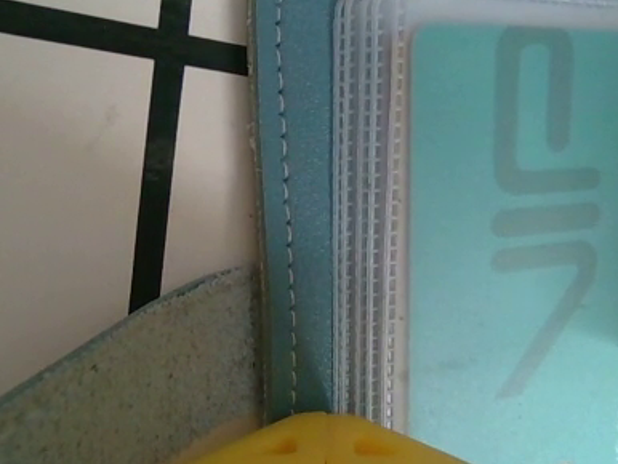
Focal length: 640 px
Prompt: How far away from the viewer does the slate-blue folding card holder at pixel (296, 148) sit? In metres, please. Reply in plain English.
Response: The camera sees the slate-blue folding card holder at pixel (296, 148) at a depth of 0.082 m.

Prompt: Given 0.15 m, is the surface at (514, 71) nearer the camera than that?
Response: Yep.

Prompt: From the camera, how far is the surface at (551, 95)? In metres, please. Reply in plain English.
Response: The camera sees the surface at (551, 95) at a depth of 0.091 m.

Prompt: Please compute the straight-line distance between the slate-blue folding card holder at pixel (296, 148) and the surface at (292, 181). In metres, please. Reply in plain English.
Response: The slate-blue folding card holder at pixel (296, 148) and the surface at (292, 181) sit about 0.004 m from each other.

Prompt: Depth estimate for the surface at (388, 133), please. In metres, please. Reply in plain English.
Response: From the look of it, the surface at (388, 133) is 0.084 m from the camera.

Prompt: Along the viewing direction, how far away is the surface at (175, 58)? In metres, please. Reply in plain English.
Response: In camera coordinates, the surface at (175, 58) has a depth of 0.082 m.

